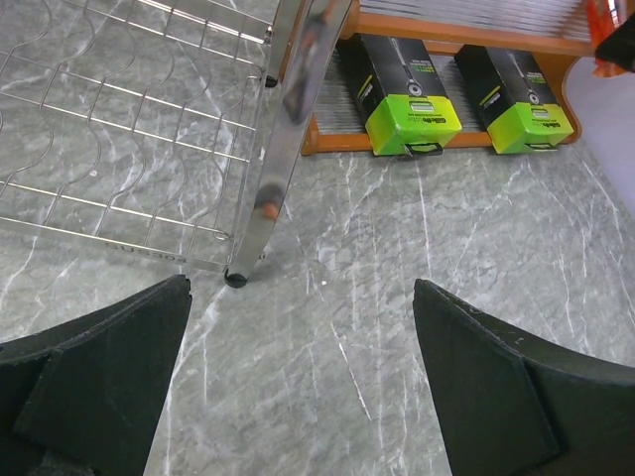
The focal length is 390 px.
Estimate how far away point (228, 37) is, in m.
0.50
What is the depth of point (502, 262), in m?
0.52
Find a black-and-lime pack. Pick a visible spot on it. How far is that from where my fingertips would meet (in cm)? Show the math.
Where the fingertips would meet: pixel (300, 286), depth: about 14.9 cm
Black-and-lime pack: pixel (404, 106), depth: about 44.8 cm
Forward = object depth - fingertip depth = 44.8 - 14.9 = 29.9 cm
Right of the fingertips: about 10.8 cm
Down from the fingertips: about -17.3 cm
Distance = sqrt(forward^2 + right^2 + down^2) = sqrt(29.9^2 + 10.8^2 + (-17.3)^2) = 36.2 cm
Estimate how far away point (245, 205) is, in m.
0.42
